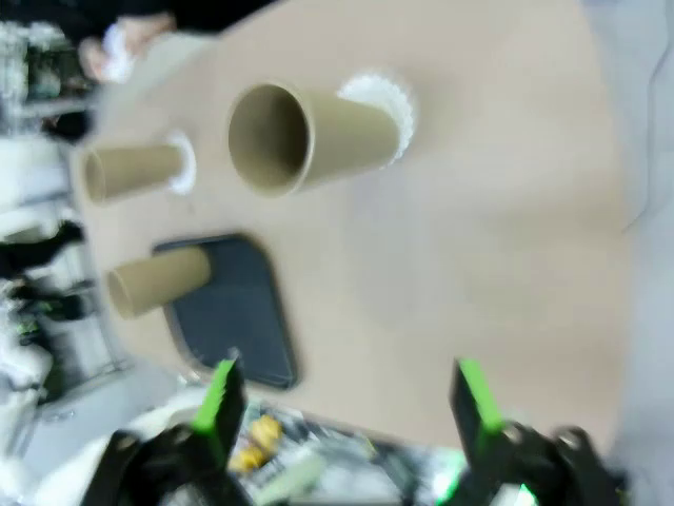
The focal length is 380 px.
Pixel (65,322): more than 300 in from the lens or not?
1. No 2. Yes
1.
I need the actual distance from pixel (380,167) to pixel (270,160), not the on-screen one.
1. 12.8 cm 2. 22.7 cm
1.
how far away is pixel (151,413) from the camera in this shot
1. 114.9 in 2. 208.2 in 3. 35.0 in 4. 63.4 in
3.
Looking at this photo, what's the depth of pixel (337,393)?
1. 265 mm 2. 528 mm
2.
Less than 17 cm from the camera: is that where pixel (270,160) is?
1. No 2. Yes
1.
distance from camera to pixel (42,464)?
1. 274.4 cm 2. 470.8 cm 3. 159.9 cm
1.
